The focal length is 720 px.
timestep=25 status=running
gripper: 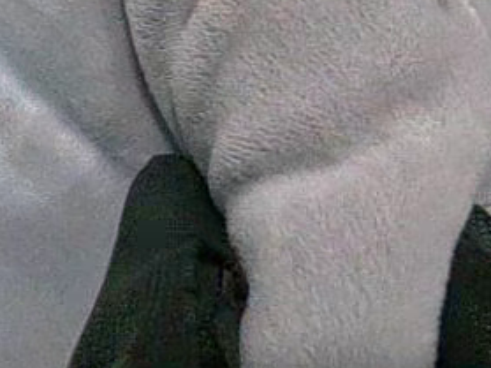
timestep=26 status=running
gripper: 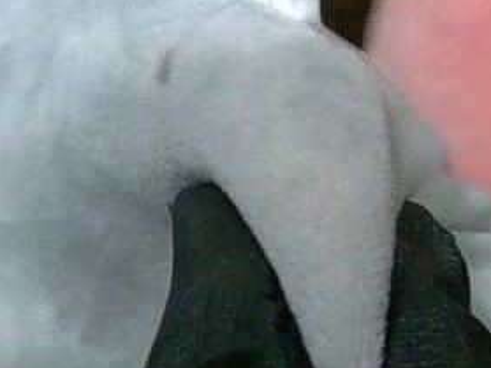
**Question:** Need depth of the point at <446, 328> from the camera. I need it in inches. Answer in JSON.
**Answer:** {"result_in": 2.4}

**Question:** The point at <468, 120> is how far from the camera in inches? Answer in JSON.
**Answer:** {"result_in": 18.5}

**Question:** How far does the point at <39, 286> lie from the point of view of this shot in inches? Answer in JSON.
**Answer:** {"result_in": 5.0}

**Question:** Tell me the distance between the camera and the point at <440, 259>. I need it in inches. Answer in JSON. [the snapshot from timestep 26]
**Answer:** {"result_in": 2.7}

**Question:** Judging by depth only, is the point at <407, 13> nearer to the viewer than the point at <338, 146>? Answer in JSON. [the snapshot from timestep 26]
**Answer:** {"result": false}

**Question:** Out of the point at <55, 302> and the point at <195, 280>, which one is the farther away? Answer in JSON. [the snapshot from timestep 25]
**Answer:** {"result": "point at <55, 302>"}

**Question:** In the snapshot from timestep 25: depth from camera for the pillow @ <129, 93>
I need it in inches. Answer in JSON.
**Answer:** {"result_in": 3.9}

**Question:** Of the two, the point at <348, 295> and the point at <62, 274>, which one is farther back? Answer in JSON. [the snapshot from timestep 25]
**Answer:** {"result": "point at <62, 274>"}

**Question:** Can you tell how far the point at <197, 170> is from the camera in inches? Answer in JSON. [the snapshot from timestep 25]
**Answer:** {"result_in": 3.4}

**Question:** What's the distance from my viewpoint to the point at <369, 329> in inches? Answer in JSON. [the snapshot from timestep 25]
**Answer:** {"result_in": 2.4}

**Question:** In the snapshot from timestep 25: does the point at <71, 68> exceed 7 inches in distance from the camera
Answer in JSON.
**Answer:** {"result": false}

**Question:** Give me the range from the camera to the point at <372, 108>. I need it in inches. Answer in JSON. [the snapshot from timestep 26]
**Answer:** {"result_in": 3.1}

